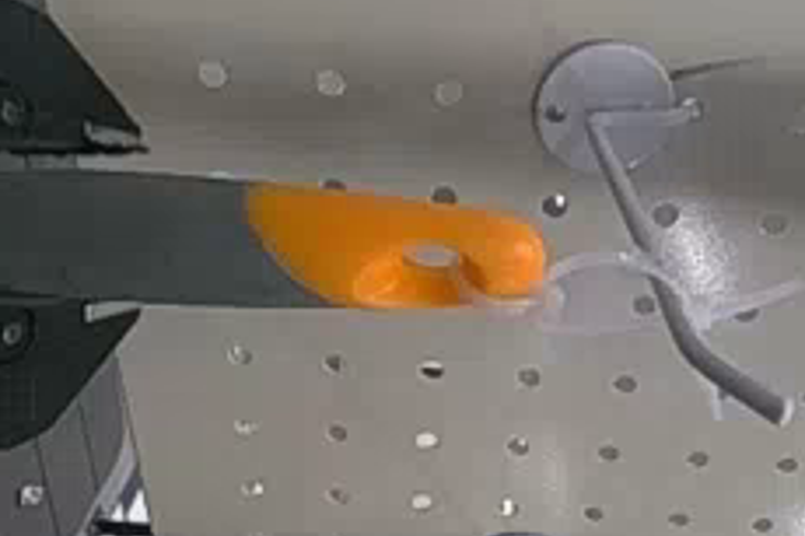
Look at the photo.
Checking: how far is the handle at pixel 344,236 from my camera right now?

I'd estimate 10 centimetres.

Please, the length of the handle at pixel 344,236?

Somewhere around 4 centimetres.

